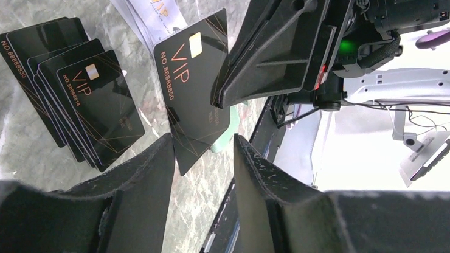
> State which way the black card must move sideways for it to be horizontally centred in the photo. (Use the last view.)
Right.
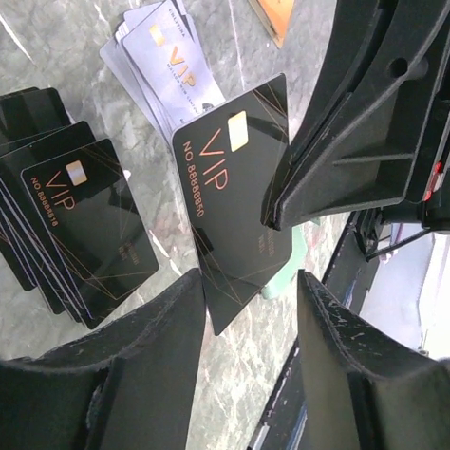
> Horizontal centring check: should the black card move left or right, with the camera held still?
Right.
